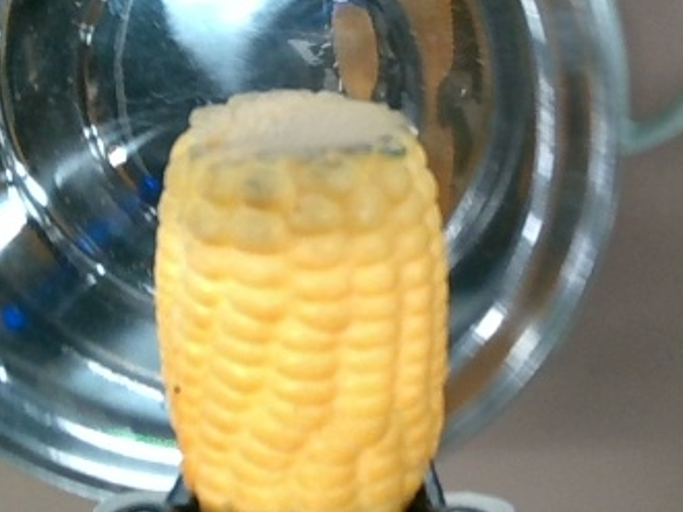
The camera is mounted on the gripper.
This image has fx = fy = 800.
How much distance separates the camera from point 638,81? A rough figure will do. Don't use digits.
Thirty-three centimetres
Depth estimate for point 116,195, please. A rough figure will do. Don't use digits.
Thirty-two centimetres
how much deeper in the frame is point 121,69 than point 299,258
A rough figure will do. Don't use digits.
Twenty centimetres
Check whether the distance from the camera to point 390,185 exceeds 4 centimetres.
Yes
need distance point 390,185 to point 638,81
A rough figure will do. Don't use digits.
Twenty-six centimetres
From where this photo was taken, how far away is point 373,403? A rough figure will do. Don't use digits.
Eleven centimetres
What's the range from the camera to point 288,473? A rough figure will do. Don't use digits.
Twelve centimetres
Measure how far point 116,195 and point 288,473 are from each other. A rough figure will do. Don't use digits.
Twenty-three centimetres
